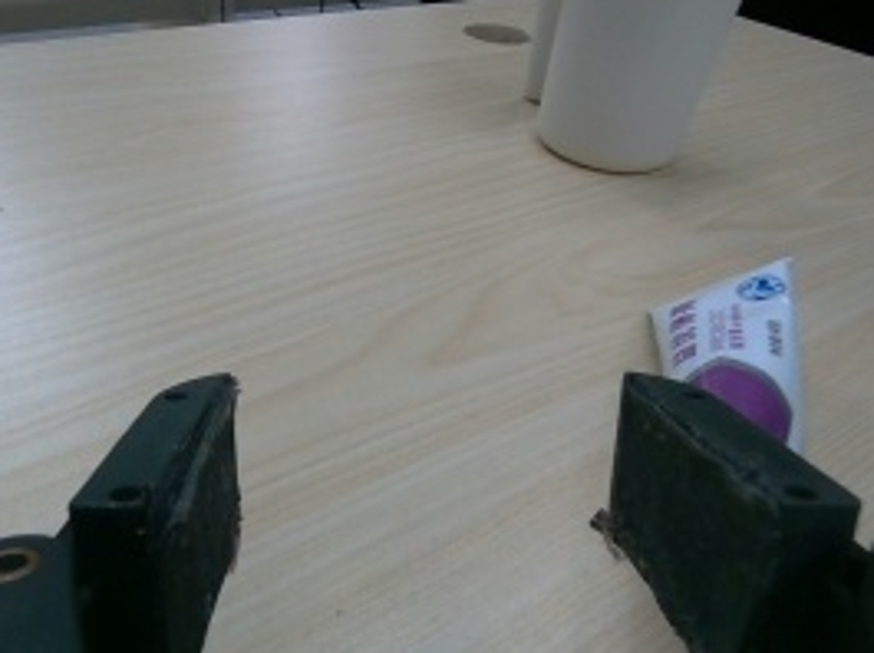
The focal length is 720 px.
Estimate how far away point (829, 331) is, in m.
0.251
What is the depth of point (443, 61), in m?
0.440
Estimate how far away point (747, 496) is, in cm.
7.2
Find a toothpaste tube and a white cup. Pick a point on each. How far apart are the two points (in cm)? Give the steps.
Toothpaste tube: at (727, 331), depth ≈ 19.8 cm
White cup: at (644, 24), depth ≈ 29.2 cm
Difference across the image ≈ 13.2 cm
Depth difference = 29.2 - 19.8 = 9.4 cm
Straight-line distance = sqrt(difference across the image^2 + depth difference^2) = sqrt(13.2^2 + 9.4^2) = 16.2 cm
